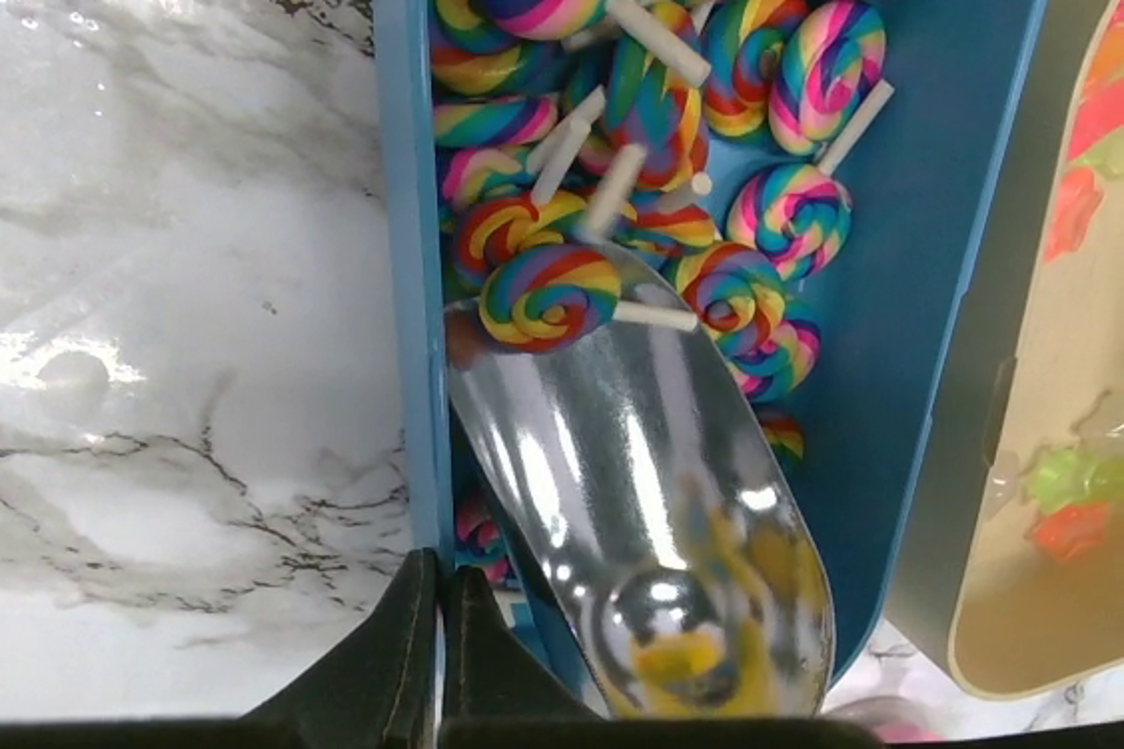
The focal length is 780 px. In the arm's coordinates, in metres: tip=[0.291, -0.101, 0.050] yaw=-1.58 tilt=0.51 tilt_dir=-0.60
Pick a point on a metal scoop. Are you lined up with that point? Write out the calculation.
Metal scoop: pixel (625, 456)
Going straight down, the gripper lands at: (427, 523)
Gap right in the image ≈ 0.034 m
Gap up in the image ≈ 0.022 m
Image right, in the arm's axes = (cos(yaw), sin(yaw)) = (cos(-1.58), sin(-1.58)) = (-0.009, -1.000)
Image up, in the arm's axes = (-sin(yaw), cos(yaw)) = (1.000, -0.009)
Move = gap right × image right + gap up × image up = 0.034 × (-0.009, -1.000) + 0.022 × (1.000, -0.009) = (0.022, -0.034) m
New position = tip + move = (0.291, -0.101) + (0.022, -0.034) = (0.313, -0.135) m
Distance to move = √(0.022² + (-0.034)²) = 0.040 m
Lined up (within 0.02 m)? 0.040 ≥ 0.02, so no
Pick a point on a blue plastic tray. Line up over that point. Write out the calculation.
Blue plastic tray: pixel (921, 174)
Going straight down, the gripper lands at: (427, 523)
Gap right in the image ≈ 0.095 m
Gap up in the image ≈ 0.070 m
Image right, in the arm's axes = (cos(yaw), sin(yaw)) = (cos(-1.58), sin(-1.58)) = (-0.009, -1.000)
Image up, in the arm's axes = (-sin(yaw), cos(yaw)) = (1.000, -0.009)
Move = gap right × image right + gap up × image up = 0.095 × (-0.009, -1.000) + 0.070 × (1.000, -0.009) = (0.069, -0.096) m
New position = tip + move = (0.291, -0.101) + (0.069, -0.096) = (0.360, -0.197) m
Distance to move = √(0.069² + (-0.096)²) = 0.118 m
Lined up already (within 0.02 m)? 0.118 ≥ 0.02, so no
